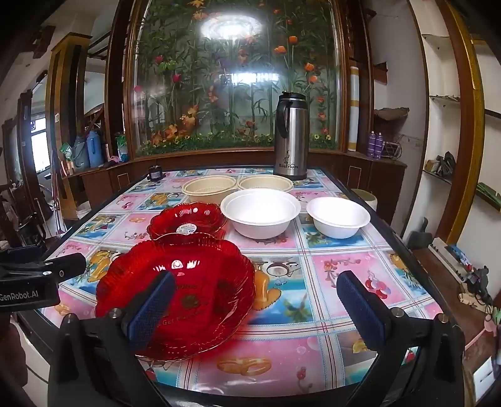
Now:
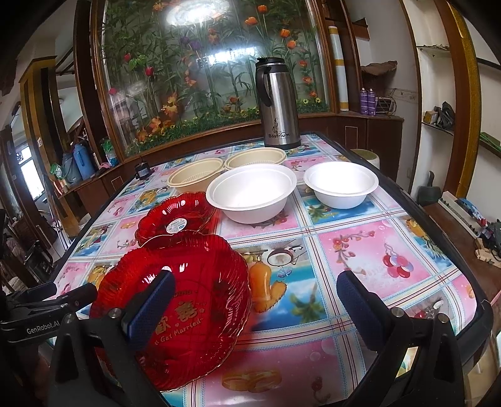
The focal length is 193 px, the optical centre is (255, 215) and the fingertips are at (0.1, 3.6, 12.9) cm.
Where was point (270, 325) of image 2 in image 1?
[264, 321]
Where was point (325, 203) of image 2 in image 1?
[322, 231]
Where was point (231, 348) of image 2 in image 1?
[229, 335]
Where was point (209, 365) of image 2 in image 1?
[206, 347]
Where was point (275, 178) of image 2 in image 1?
[281, 203]
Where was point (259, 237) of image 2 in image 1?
[262, 251]
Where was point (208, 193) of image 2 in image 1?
[222, 206]
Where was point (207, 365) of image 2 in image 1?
[204, 346]
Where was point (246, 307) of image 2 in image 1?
[248, 303]
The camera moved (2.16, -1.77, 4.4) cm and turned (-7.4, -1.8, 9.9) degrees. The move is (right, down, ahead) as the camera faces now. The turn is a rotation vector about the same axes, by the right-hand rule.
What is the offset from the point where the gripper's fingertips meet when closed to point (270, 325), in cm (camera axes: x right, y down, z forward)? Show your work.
Same point in image 1: (264, 321)
Lens distortion: significant, but it mostly cancels in the depth
With the camera's turn undone = (264, 321) rotated by (7.4, 1.8, -9.9) degrees = (284, 288)
Shift in y = 288 - 325 = -37 px
Pixels from centre = 288 - 215 = 73 px
Depth = (focal length · move down - pixels from centre · move ahead) / shift = (193 · (-1.77) - 73 · 4.4) / (-37) = (-341.61 - 321.2) / (-37) = -662.81 / (-37) = 17.9 cm
Right of the camera ≈ 1.6 cm
Down from the camera ≈ 11.5 cm
Offset = (right, down, depth) - fingertips = (1.6, 11.5, 17.9) - (0.1, 3.6, 12.9) = (1.5, 7.9, 5.0) cm
Would closing now pinch that exact spot? no
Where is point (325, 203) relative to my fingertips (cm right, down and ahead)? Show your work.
Same point in image 1: (322, 231)
Lens distortion: small
With the camera's turn undone = (322, 231) rotated by (7.4, 1.8, -9.9) degrees = (329, 194)
Shift in y = 194 - 203 = -9 px, too small to triangulate
Estimated depth ≈ 30.6 cm
Right of the camera ≈ 11.7 cm
Down from the camera ≈ -2.0 cm
Offset = (right, down, depth) - fingertips = (11.7, -2.0, 30.6) - (0.1, 3.6, 12.9) = (11.6, -5.6, 17.7) cm
Would closing now pinch that exact spot? no
